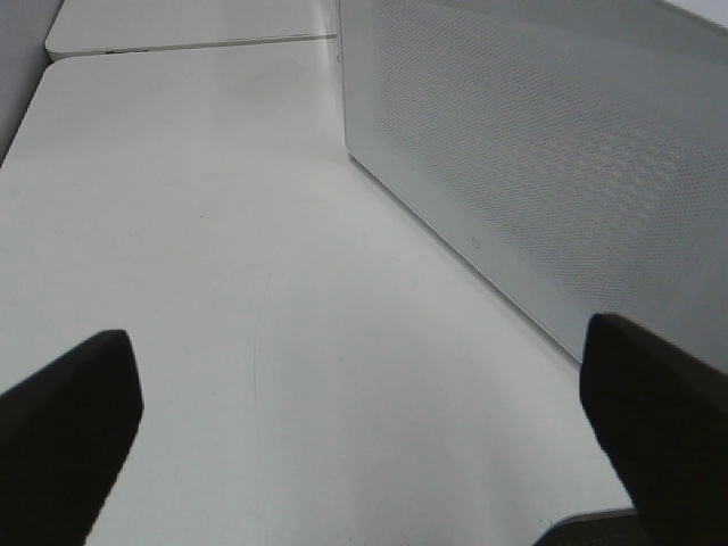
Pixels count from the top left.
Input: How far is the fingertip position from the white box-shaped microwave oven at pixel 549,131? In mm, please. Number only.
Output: 245
